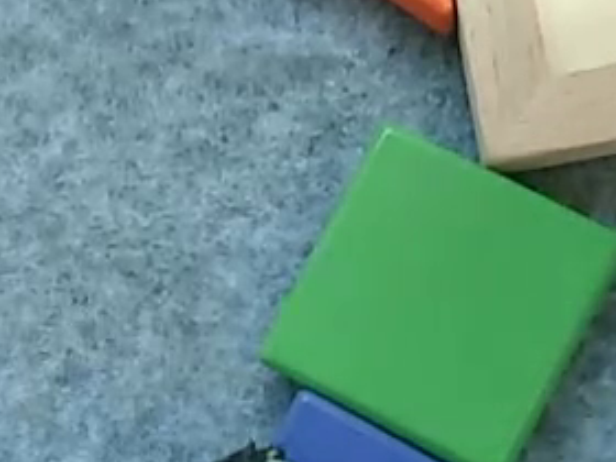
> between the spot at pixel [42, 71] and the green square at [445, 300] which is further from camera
the spot at pixel [42, 71]
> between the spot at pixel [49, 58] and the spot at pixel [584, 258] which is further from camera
the spot at pixel [49, 58]
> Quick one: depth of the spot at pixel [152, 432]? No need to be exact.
14 cm
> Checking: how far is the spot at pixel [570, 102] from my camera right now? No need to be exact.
13 cm
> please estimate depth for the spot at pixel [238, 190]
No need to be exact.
14 cm
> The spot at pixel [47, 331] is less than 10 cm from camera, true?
no
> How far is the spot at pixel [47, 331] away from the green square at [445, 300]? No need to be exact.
6 cm
